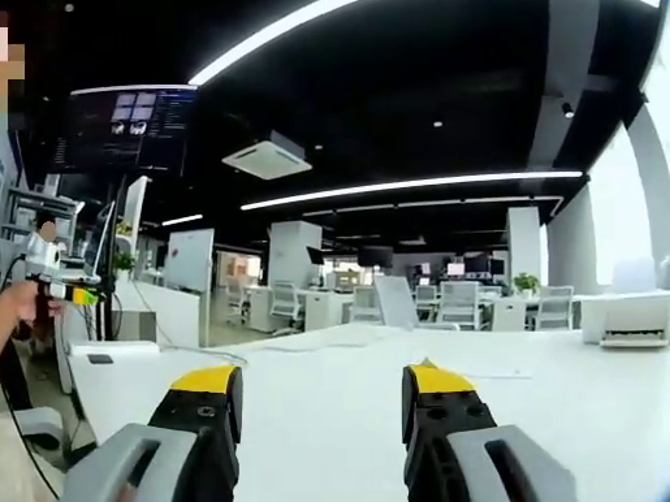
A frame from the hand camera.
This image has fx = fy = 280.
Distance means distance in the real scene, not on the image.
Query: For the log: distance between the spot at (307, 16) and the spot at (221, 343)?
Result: 3.66 meters
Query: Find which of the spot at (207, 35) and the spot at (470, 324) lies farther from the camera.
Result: the spot at (470, 324)
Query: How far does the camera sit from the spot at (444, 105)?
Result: 2.45 meters
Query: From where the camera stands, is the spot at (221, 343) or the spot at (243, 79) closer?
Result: the spot at (243, 79)
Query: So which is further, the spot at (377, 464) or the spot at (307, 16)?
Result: the spot at (307, 16)
